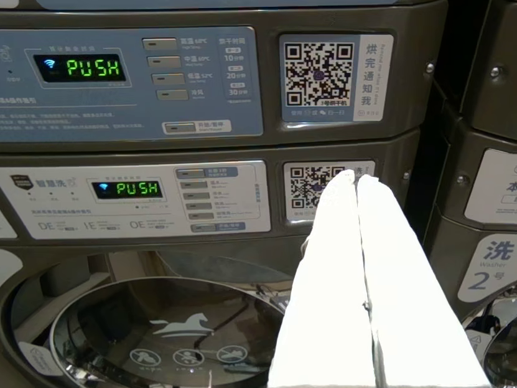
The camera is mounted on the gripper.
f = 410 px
Prompt: Width of the QR sticker located at [319, 61] please.
Response: 6.2 cm

Prompt: For this image, determine the depth of the QR sticker located at [319, 61].
Response: 36.4 cm

